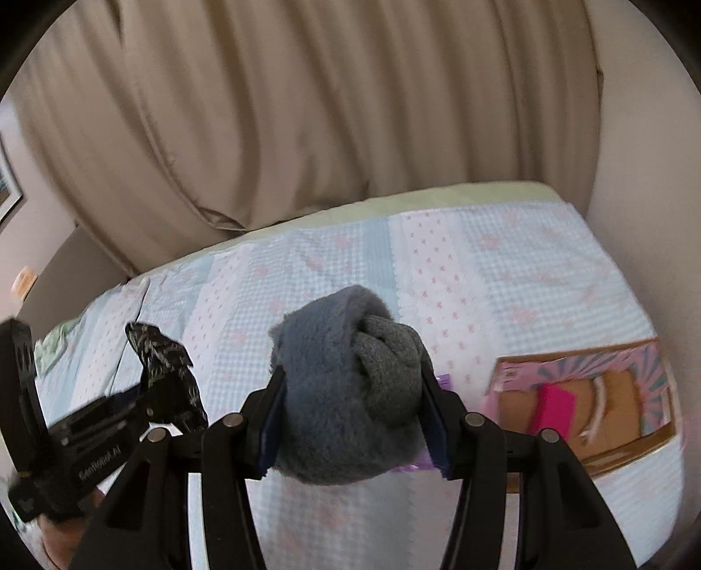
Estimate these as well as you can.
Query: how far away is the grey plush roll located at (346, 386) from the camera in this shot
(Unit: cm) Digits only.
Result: 8.1
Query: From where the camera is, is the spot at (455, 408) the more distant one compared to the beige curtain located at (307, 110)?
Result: Nope
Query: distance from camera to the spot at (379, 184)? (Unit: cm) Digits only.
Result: 75.1
